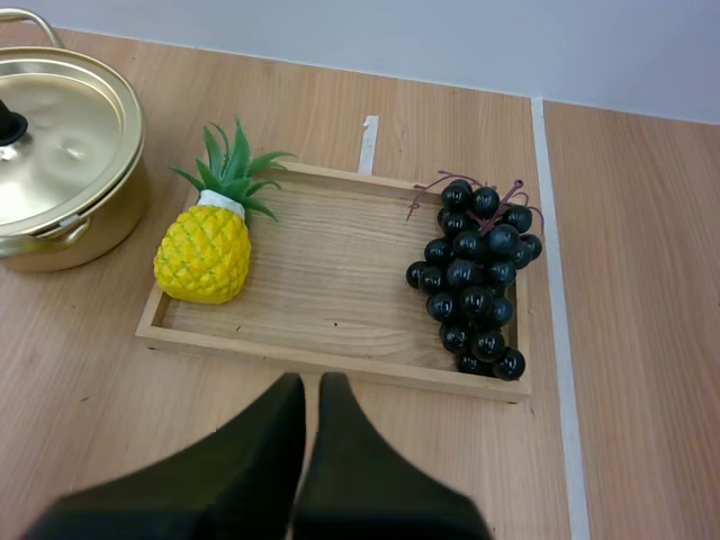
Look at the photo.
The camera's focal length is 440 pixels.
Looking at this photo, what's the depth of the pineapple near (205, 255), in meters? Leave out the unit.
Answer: 0.265
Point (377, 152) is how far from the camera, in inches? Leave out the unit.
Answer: 15.6
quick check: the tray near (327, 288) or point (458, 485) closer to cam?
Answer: point (458, 485)
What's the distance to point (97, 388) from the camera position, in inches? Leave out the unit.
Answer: 11.3
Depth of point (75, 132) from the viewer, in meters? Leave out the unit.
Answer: 0.291
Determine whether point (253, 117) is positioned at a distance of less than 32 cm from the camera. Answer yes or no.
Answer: No.
